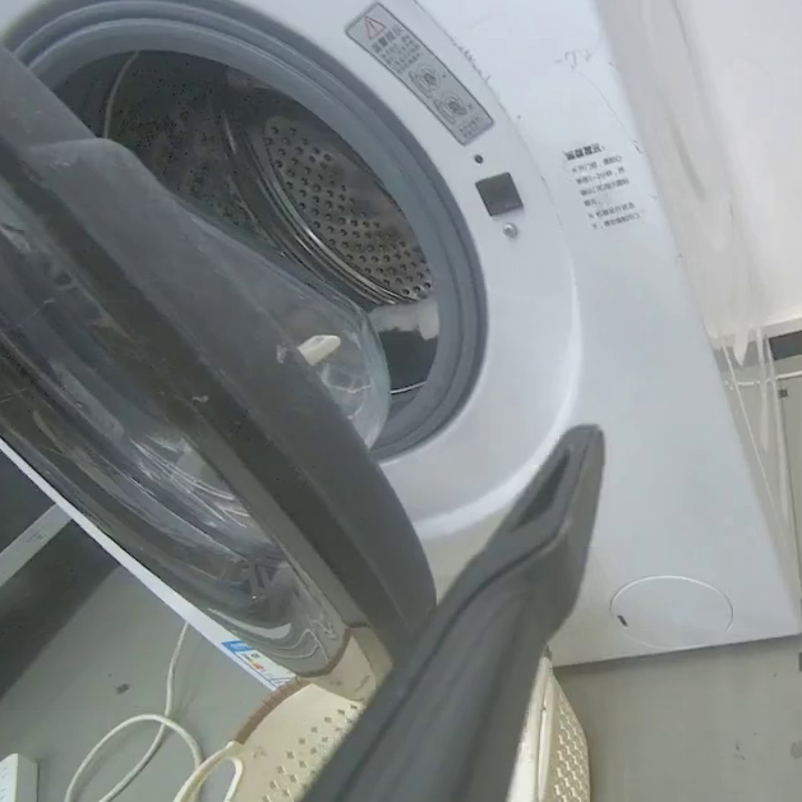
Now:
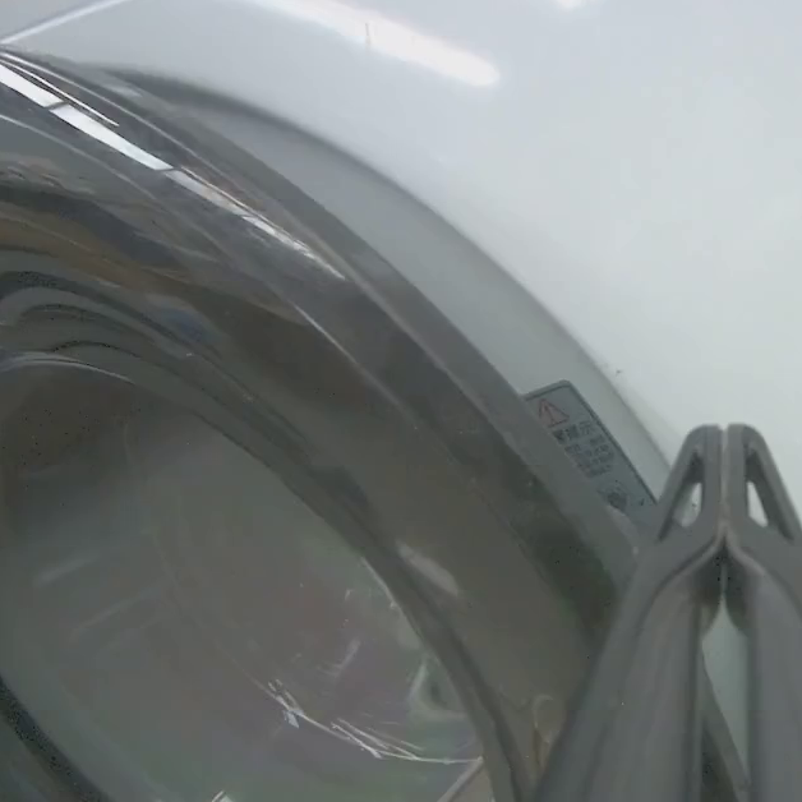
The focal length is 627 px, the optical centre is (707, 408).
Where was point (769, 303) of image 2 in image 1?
out of view
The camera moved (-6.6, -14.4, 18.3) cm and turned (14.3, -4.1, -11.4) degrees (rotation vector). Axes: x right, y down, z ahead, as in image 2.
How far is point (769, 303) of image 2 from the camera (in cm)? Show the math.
Match in image 1: out of view, so can't triangulate
Estimated depth ≈ 15.8 cm
